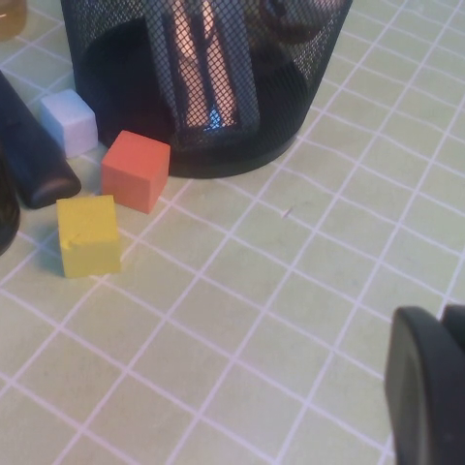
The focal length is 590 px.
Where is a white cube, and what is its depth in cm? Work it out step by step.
Pixel: (67, 116)
Edges: (51, 136), (89, 107)
Size in pixels = sqrt((89 - 51)^2 + (136 - 107)^2) = 48 px
Real size ≈ 3.4 cm
Distance from the camera = focal length * real size / size in pixels = 590 * 3.4 / 48 = 41.8 cm
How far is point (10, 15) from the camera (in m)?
0.500
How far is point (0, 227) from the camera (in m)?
0.362
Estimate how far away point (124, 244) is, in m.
0.395
